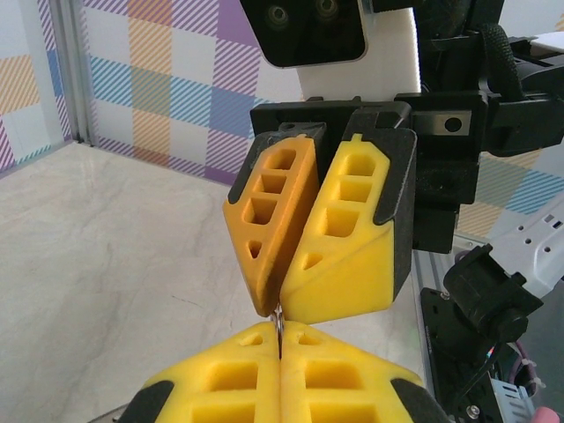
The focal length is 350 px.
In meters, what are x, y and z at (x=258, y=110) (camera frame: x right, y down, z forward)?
(-0.008, -0.046, 0.156)

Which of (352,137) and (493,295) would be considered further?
(493,295)

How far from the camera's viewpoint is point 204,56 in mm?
655

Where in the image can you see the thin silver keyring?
(278,322)

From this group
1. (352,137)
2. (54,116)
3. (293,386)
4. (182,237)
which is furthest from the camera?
(54,116)

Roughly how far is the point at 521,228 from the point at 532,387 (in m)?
0.218

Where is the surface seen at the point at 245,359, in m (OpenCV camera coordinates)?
(-0.007, 0.031, 0.072)

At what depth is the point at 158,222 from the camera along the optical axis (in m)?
0.564

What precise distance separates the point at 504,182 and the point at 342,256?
0.692 metres

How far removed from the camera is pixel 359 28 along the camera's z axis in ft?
0.401

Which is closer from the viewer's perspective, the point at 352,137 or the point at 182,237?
the point at 352,137

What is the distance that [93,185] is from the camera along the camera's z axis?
2.010ft

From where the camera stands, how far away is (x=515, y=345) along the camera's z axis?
48.7 centimetres

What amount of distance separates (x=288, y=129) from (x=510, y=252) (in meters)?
0.342

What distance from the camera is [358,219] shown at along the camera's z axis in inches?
4.03

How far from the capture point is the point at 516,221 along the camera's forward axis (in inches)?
26.84

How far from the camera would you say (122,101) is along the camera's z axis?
74.1 centimetres

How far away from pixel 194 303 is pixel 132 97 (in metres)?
0.501
